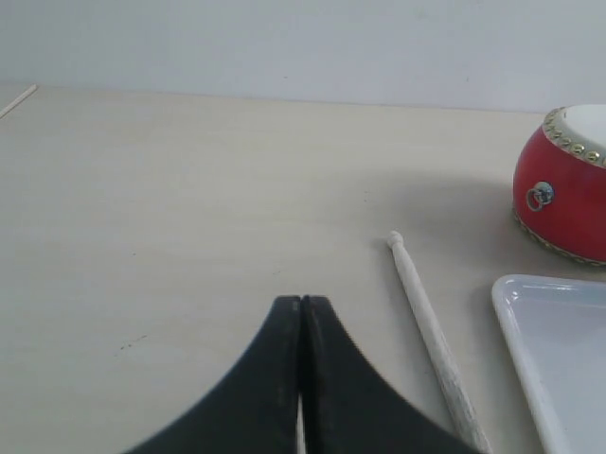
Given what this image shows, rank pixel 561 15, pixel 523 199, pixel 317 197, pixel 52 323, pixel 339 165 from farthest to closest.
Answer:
pixel 561 15
pixel 339 165
pixel 317 197
pixel 523 199
pixel 52 323

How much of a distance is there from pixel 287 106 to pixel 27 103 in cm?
35.0

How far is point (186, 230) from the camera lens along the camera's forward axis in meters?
0.43

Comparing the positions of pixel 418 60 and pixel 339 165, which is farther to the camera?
pixel 418 60

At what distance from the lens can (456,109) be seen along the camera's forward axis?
0.71 m

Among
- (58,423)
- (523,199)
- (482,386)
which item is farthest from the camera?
(523,199)

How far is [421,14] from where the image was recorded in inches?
24.87

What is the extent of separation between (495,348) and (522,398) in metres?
0.04

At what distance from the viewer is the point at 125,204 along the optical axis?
1.491ft

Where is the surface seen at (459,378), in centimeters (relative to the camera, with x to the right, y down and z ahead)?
(10.4, 11.3, 30.7)

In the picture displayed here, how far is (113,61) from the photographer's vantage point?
0.67 metres

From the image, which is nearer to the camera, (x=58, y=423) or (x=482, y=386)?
(x=58, y=423)

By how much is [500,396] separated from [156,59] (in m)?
0.60

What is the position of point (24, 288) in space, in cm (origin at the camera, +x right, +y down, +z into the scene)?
(-21.2, 6.3, 36.0)

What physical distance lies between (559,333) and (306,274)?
7.65 inches

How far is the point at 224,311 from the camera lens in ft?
1.15

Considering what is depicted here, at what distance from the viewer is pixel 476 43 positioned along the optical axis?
2.142 ft

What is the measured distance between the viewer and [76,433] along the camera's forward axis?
10.68 inches

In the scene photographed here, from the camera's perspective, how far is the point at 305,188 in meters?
0.50

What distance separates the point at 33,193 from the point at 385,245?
1.133ft

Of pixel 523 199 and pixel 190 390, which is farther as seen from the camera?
pixel 523 199

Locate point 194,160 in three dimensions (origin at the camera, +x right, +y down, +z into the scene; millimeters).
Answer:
(-122, -52, 535)

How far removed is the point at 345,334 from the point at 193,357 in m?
0.25
